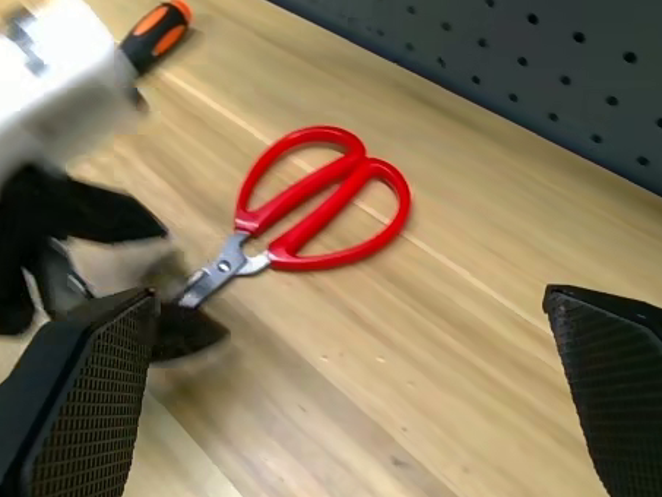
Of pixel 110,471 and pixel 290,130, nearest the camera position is pixel 110,471.
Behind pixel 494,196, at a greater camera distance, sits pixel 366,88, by 5.8 cm.
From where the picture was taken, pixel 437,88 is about 36.3 cm away.
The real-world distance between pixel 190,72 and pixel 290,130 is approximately 9.4 cm.
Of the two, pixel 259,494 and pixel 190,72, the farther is pixel 190,72.
